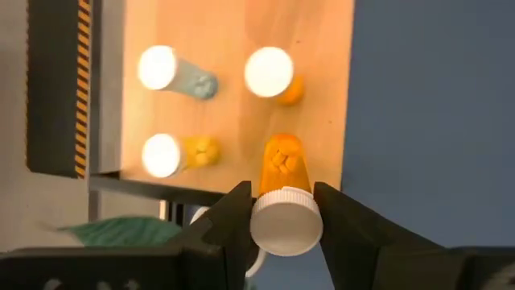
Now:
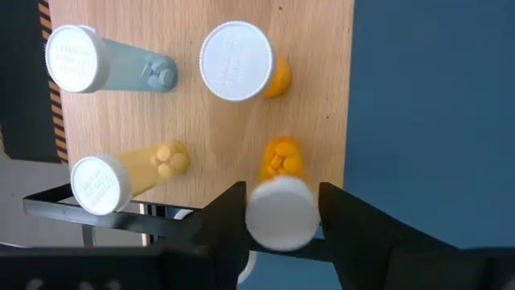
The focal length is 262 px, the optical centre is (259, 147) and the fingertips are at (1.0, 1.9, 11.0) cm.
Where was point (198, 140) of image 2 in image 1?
[228, 137]
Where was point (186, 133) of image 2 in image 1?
[219, 131]
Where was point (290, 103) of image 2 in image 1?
[301, 111]
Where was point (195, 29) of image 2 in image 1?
[234, 54]
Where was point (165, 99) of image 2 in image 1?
[205, 104]
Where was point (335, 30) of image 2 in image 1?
[337, 61]
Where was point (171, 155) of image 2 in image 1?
[208, 147]
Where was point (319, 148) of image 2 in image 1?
[322, 148]
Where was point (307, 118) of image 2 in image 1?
[314, 124]
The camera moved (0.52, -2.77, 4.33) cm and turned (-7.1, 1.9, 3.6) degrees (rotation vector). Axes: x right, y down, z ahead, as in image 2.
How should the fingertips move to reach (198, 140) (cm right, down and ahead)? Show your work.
Same point in image 1: (228, 137)
Lens distortion: small
With the camera's turn undone = (228, 137) rotated by (7.1, -1.9, -3.6) degrees = (217, 106)
Disparity in y = 106 - 140 = -34 px
Pixels from centre = 106 - 147 = -41 px
Depth = (focal length * move down - pixels from centre * move ahead) / disparity = (262 * (-2.77) - (-41) * 4.33) / (-34) = (-725.74 - (-177.53)) / (-34) = -548.21 / (-34) = 16.1 cm
Right of the camera = (x - centre x) * depth / focal length = (198 - 259) * 16.1 / 262 = -3.7 cm
Down from the camera = (y - centre y) * depth / focal length = (140 - 147) * 16.1 / 262 = -0.4 cm
From the fingertips = (right, down, depth) - fingertips = (-3.7, -0.4, 16.1) - (1.0, 1.9, 11.0) = (-4.7, -2.3, 5.1) cm
Would the fingertips close on that exact spot? no
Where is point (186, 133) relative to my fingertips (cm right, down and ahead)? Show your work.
Same point in image 1: (219, 131)
Lens distortion: small
With the camera's turn undone = (219, 131) rotated by (7.1, -1.9, -3.6) degrees = (207, 101)
Disparity in y = 101 - 133 = -32 px
Pixels from centre = 101 - 147 = -46 px
Depth = (focal length * move down - pixels from centre * move ahead) / disparity = (262 * (-2.77) - (-46) * 4.33) / (-32) = (-725.74 - (-199.18)) / (-32) = -526.56 / (-32) = 16.5 cm
Right of the camera = (x - centre x) * depth / focal length = (186 - 259) * 16.5 / 262 = -4.6 cm
Down from the camera = (y - centre y) * depth / focal length = (133 - 147) * 16.5 / 262 = -0.9 cm
From the fingertips = (right, down, depth) - fingertips = (-4.6, -0.9, 16.5) - (1.0, 1.9, 11.0) = (-5.6, -2.8, 5.5) cm
Would the fingertips close on that exact spot? no
